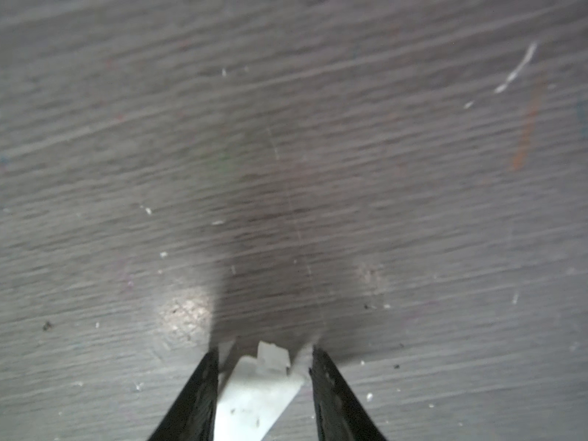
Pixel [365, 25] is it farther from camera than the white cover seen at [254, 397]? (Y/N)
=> N.
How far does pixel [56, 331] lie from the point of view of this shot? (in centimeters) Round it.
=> 8 centimeters.
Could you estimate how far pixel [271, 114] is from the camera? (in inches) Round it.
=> 3 inches.
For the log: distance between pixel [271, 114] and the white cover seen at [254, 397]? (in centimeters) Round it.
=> 10 centimeters.
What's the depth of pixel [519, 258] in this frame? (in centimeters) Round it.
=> 9 centimeters.
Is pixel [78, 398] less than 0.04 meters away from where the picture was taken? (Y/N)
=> N.
